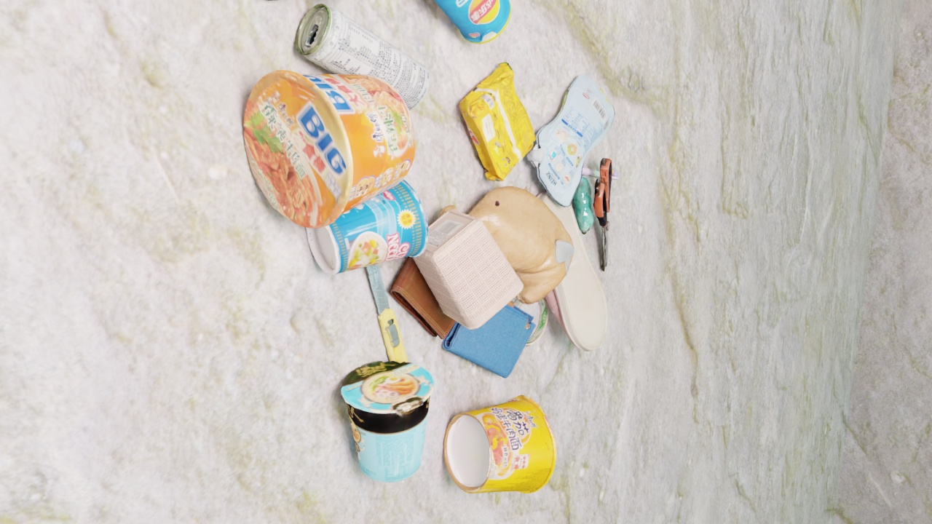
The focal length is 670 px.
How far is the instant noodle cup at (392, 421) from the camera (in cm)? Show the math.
Edge pixels: (387, 361), (387, 482)
Physical size across the view ~ 14.8 cm
Apparent size = 482 - 361 = 121 px
Depth = focal length * physical size / apparent size = 670 * 14.8 / 121 = 82.0 cm
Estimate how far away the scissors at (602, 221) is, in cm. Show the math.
Edge pixels: (607, 158), (601, 270)
Physical size across the view ~ 18.4 cm
Apparent size = sqrt((607 - 601)**2 + (270 - 158)**2) = 112 px
Depth = focal length * physical size / apparent size = 670 * 18.4 / 112 = 110.1 cm
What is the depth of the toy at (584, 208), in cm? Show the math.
Edge pixels: (581, 177), (585, 233)
Physical size across the view ~ 9.1 cm
Apparent size = sqrt((585 - 581)**2 + (233 - 177)**2) = 56 px
Depth = focal length * physical size / apparent size = 670 * 9.1 / 56 = 108.9 cm
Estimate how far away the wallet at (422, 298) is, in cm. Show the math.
Edge pixels: (398, 270), (443, 338)
Physical size across the view ~ 10.7 cm
Apparent size = sqrt((443 - 398)**2 + (338 - 270)**2) = 82 px
Depth = focal length * physical size / apparent size = 670 * 10.7 / 82 = 87.4 cm
